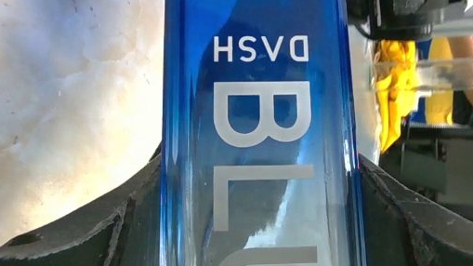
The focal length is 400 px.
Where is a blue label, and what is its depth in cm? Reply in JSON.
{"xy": [263, 263], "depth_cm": 10.7}
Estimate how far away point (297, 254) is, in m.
0.108
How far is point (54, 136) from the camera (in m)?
0.160
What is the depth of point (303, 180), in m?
0.113
